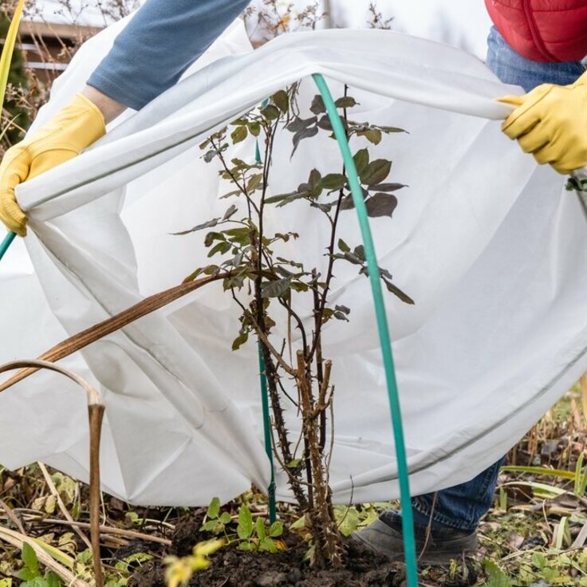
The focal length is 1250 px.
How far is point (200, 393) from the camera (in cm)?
227.2
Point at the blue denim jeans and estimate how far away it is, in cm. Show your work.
Position in the image: (483, 486)
Opposite edges: (455, 525), (527, 59)
Span in the image = sqrt((527 - 455)**2 + (525 - 59)**2) = 472 px
Real span ~ 95.5 cm
Distance from the camera = focal length * real span / span in the image = 1250 * 95.5 / 472 = 252.9 cm
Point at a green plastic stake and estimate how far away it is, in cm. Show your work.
Position in the image: (384, 328)
Opposite edges: (316, 73), (415, 584)
Span in the image = sqrt((415 - 316)**2 + (584 - 73)**2) = 521 px
Real span ~ 74.1 cm
Distance from the camera = focal length * real span / span in the image = 1250 * 74.1 / 521 = 177.8 cm
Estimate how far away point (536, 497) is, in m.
2.994
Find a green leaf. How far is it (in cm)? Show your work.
Position in the image: (198, 227)
Opposite edges: (173, 235), (219, 218)
Span in the image = sqrt((219 - 173)**2 + (235 - 218)**2) = 49 px
Real span ~ 8.5 cm
Distance from the camera = focal length * real span / span in the image = 1250 * 8.5 / 49 = 216.8 cm
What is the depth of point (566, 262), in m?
2.353
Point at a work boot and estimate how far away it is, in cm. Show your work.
Position in the image: (426, 553)
Opposite edges: (352, 533), (475, 548)
Span in the image = sqrt((475 - 352)**2 + (548 - 533)**2) = 124 px
Real span ~ 24.9 cm
Distance from the camera = focal length * real span / span in the image = 1250 * 24.9 / 124 = 251.0 cm
